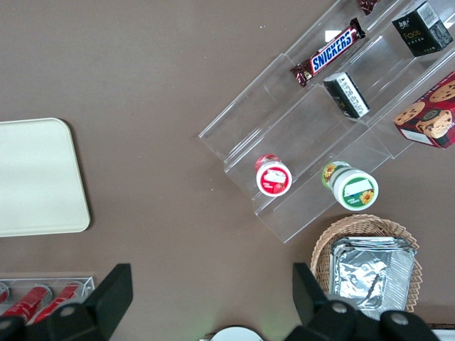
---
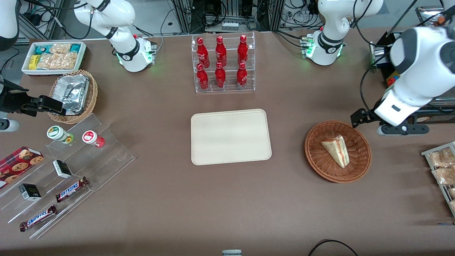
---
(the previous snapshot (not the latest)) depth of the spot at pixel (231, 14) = 52cm
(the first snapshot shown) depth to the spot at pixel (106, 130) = 58cm
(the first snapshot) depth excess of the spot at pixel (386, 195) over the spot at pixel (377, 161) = 11cm
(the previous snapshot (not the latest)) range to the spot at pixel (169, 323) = 70cm
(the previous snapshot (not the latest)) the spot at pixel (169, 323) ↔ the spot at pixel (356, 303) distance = 44cm
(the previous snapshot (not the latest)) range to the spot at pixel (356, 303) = 61cm
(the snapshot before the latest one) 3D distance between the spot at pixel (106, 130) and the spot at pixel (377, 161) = 52cm
